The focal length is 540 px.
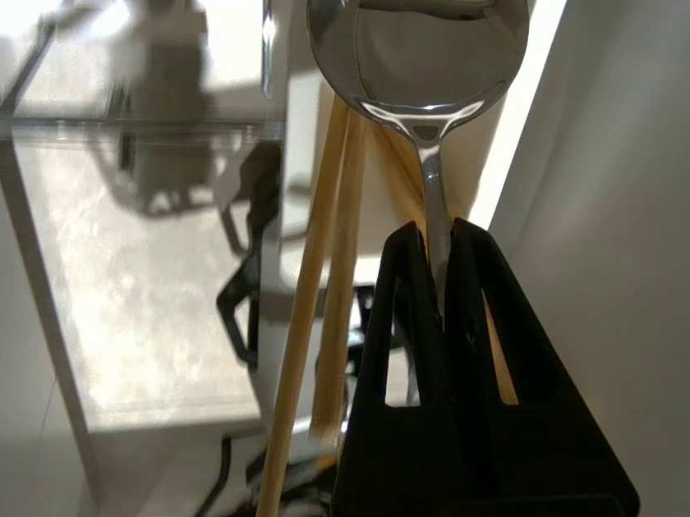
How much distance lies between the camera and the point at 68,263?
0.864 meters

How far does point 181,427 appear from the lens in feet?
3.862

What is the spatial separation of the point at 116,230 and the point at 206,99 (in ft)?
0.831

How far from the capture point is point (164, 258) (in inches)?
34.85

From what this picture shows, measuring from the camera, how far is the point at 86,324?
0.946m

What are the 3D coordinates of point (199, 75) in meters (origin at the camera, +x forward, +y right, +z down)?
(0.715, -0.188, -0.238)

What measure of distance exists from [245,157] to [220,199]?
0.082 metres

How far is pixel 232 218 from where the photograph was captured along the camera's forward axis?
0.853 meters

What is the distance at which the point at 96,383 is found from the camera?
1039 millimetres

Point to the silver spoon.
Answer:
[416, 38]

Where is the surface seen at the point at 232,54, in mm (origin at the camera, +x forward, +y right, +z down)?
(721, -148, -268)

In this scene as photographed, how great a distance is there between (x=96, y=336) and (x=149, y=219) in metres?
0.273

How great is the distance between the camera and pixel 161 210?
0.829m

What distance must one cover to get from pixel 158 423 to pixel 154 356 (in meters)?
0.210

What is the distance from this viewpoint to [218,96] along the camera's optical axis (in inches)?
29.20
